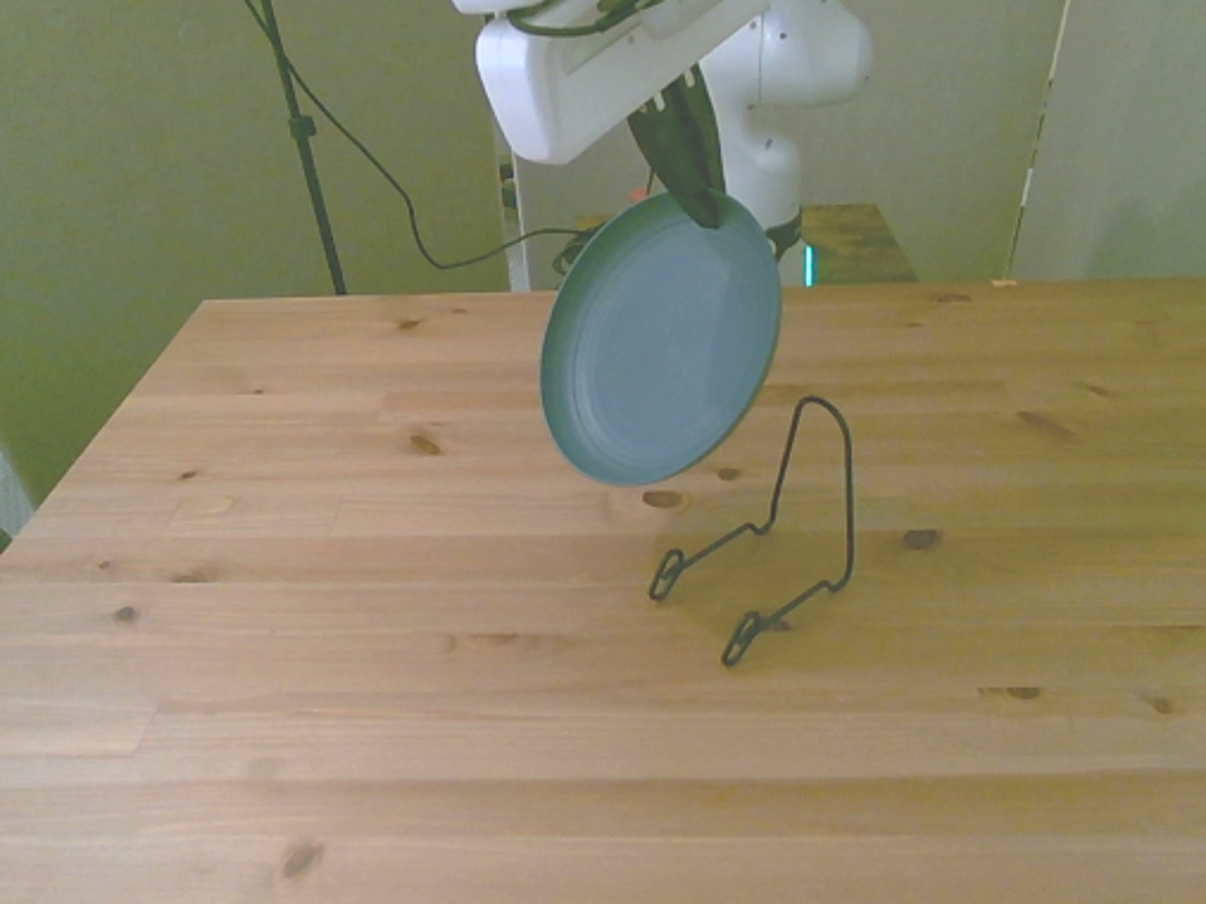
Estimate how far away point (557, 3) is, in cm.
45.6
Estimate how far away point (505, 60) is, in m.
0.462
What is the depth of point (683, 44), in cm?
52.7
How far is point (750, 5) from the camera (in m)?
0.557
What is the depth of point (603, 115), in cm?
50.0
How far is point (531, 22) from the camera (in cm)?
45.0
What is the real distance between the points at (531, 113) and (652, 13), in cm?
9.9
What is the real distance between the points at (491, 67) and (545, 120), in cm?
3.8
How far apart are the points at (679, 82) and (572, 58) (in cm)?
8.3
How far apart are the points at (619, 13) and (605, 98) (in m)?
0.046
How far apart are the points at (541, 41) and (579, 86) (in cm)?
3.6
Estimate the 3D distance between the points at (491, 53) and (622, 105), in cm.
7.8
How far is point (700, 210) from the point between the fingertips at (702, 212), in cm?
1.6
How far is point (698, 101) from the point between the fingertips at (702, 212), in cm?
7.2
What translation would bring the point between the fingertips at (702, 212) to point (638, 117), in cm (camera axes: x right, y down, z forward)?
-4.2, -4.5, -5.9
